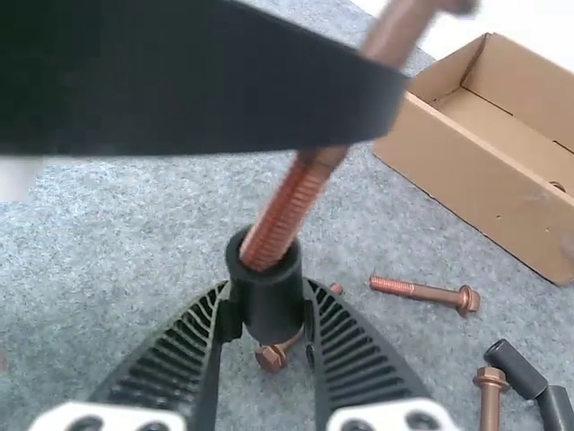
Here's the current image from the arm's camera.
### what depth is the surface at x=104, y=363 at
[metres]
About 0.229 m.

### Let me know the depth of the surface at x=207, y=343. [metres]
About 0.097 m.

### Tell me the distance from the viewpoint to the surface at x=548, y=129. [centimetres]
About 42.6 cm.

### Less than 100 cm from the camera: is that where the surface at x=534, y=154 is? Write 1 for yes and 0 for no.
1

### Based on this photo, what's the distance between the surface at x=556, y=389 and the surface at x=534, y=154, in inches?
About 9.8 in.

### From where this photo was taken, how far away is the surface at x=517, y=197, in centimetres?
About 29.2 cm.

